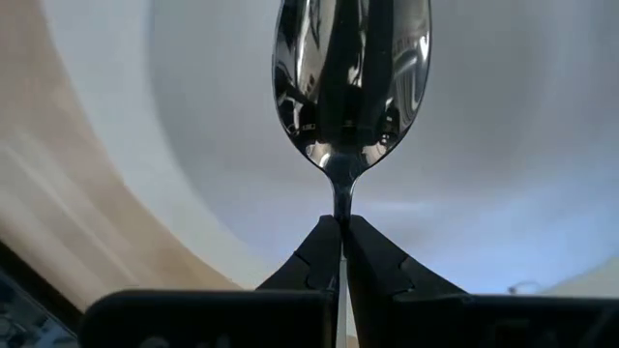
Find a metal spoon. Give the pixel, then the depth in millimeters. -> (349,87), 88 millimeters
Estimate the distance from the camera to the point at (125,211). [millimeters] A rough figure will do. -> 248 millimeters
